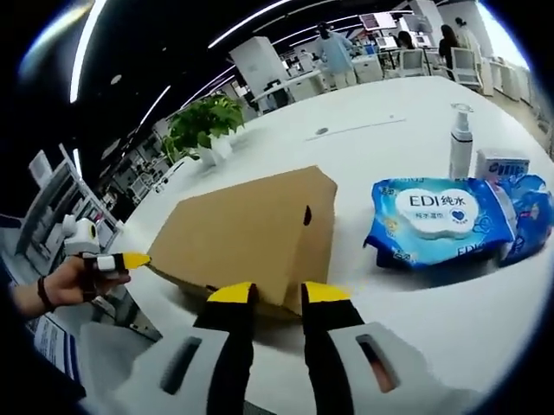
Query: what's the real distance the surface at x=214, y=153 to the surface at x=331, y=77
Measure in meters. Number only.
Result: 2.512
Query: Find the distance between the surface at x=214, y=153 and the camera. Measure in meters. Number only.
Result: 0.697
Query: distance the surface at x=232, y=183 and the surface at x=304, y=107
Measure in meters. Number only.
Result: 0.560
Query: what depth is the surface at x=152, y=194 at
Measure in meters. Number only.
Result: 1.192
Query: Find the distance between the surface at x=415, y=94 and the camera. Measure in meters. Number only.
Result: 0.420
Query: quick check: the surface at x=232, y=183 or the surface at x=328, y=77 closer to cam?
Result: surface at x=232, y=183
